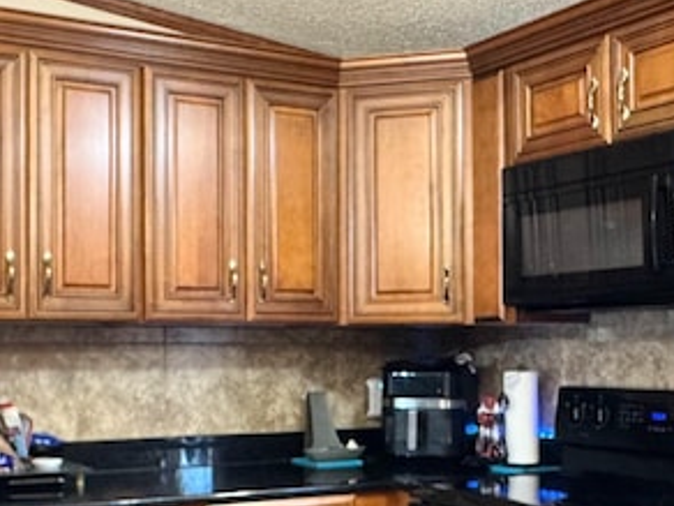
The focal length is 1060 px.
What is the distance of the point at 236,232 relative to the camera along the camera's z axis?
328 cm

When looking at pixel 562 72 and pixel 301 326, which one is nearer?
pixel 562 72

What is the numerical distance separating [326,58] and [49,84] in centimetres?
93

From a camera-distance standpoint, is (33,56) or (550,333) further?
(550,333)

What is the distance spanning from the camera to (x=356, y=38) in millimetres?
3523

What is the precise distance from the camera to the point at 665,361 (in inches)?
123

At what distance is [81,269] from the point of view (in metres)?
3.00

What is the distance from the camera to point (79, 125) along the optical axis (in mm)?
3037

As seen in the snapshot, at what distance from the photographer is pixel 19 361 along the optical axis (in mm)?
3197

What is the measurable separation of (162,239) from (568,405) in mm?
1355

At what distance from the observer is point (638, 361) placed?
3.22 m

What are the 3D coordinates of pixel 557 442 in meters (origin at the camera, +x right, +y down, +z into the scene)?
(0.69, 0.60, 3.37)

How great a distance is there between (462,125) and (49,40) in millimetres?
1315

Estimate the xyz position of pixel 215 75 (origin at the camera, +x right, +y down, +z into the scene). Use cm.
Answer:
(-38, -55, 328)

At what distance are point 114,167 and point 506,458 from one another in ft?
5.00

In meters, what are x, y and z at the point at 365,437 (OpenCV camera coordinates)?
(0.10, 0.67, 3.83)

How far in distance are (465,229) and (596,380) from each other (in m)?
0.62

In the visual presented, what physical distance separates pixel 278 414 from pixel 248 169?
89 cm

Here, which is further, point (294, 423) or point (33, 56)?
point (294, 423)

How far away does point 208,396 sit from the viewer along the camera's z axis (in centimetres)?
352

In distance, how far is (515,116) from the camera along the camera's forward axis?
329cm
